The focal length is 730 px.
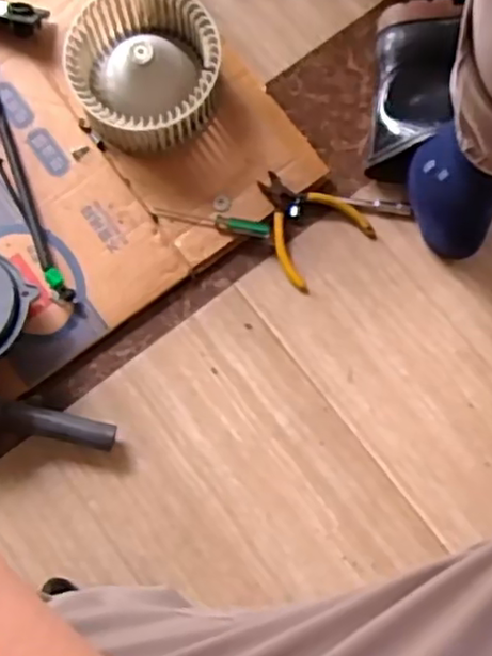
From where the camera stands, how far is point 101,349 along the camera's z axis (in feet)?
2.33

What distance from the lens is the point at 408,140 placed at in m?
0.70

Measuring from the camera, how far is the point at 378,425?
2.318ft

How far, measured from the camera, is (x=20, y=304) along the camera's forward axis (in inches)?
25.61

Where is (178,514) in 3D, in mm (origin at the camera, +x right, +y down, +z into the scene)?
(-64, 177, 682)

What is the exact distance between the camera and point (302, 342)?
0.72 metres

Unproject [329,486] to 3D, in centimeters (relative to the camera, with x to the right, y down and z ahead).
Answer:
(7.9, 15.1, 69.2)

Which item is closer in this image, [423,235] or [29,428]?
[29,428]

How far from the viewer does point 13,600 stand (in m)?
0.16

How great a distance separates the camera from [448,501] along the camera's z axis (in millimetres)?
689

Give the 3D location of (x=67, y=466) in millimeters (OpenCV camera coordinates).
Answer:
(-171, 133, 683)

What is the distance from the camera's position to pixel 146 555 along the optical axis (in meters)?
0.67

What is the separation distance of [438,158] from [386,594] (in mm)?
457

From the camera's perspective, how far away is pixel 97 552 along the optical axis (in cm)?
67.0

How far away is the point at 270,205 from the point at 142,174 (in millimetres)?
132

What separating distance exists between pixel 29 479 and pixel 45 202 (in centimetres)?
27.4

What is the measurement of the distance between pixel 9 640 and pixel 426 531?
1.929ft

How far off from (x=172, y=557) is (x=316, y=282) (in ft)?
0.99

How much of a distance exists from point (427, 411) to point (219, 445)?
203 mm

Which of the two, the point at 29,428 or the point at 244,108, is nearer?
the point at 29,428
